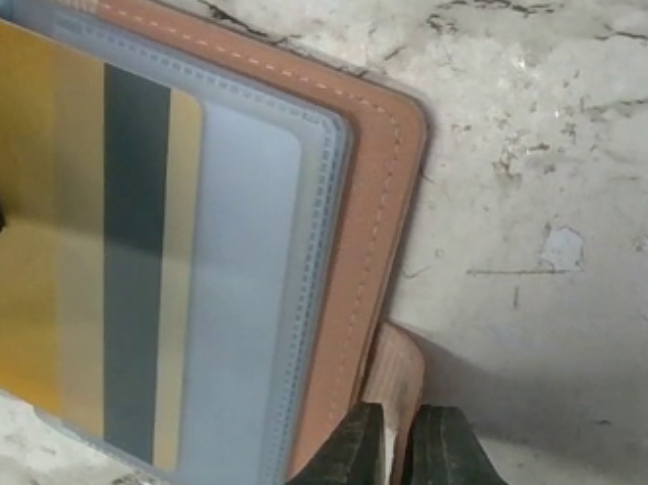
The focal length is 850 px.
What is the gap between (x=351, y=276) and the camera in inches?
5.77

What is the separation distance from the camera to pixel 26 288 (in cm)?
18.0

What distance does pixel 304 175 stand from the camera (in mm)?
142

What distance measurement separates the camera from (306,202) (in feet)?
0.472

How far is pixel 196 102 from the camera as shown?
14.6cm

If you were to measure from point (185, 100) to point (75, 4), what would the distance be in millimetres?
25

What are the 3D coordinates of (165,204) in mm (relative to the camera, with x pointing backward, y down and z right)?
(-156, -6, -27)

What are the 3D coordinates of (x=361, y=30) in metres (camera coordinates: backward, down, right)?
(-0.132, -0.032, 0.006)

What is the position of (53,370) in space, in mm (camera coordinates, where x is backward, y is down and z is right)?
(-187, 28, -56)

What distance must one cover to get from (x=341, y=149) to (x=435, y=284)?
0.028 m

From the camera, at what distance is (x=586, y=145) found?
0.399 feet

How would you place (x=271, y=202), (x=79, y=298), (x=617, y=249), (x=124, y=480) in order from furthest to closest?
(x=124, y=480) > (x=79, y=298) > (x=271, y=202) > (x=617, y=249)

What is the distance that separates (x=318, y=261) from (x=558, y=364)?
0.045m

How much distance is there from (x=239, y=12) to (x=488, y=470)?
8.2cm

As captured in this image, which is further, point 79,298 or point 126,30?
point 79,298

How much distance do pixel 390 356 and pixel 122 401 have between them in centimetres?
6.3

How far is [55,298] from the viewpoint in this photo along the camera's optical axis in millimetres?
177

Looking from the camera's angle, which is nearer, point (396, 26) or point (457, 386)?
point (396, 26)

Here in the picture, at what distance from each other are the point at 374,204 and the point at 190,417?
64 mm

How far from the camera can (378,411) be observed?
0.137 m

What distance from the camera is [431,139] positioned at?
0.438ft

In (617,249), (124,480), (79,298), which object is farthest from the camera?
(124,480)
